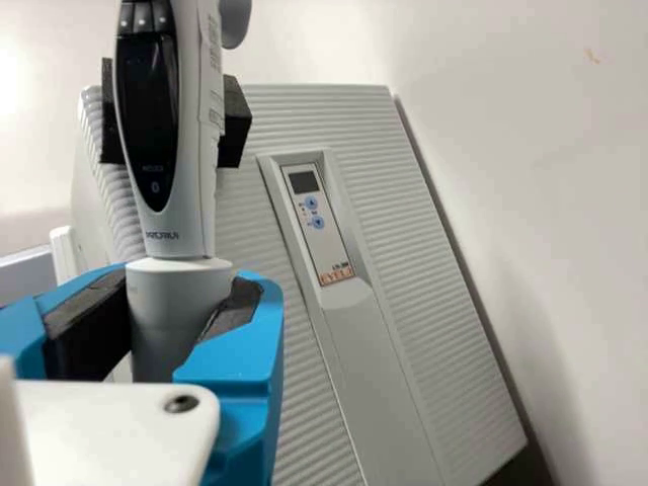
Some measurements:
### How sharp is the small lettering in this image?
The small lettering is soft and mostly hard to read.

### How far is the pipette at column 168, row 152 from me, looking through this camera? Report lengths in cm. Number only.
11

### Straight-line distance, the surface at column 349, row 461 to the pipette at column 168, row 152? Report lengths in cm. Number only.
32

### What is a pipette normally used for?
Measuring and transferring small liquid volumes

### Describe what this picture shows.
A blue-jawed gripper holds a grey-and-white electronic pipette in front of a ribbed, light grey lab appliance with a small control panel.

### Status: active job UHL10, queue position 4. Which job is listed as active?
UHL10

